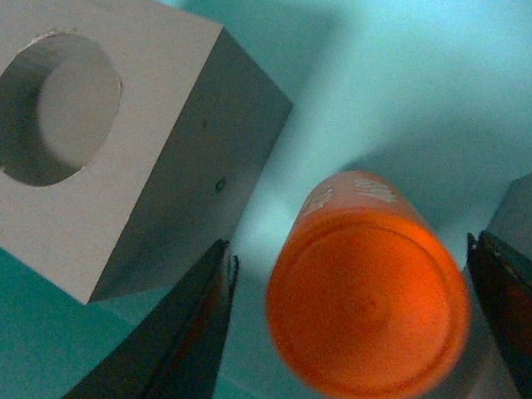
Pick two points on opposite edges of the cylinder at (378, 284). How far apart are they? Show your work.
True span ~ 4.2 cm
Edges: (286, 363), (435, 236)
Span in pixels = sqrt((435 - 286)**2 + (363 - 236)**2) = 196 px
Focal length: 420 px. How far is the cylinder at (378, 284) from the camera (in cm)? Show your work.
Depth = focal length * true span / span in pixels = 420 * 4.2 / 196 = 9.0 cm
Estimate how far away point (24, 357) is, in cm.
15.1
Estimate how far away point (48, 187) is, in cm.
13.1
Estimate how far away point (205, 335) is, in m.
0.08
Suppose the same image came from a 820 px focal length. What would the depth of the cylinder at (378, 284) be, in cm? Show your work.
Depth = focal length * true span / span in pixels = 820 * 4.2 / 196 = 17.6 cm
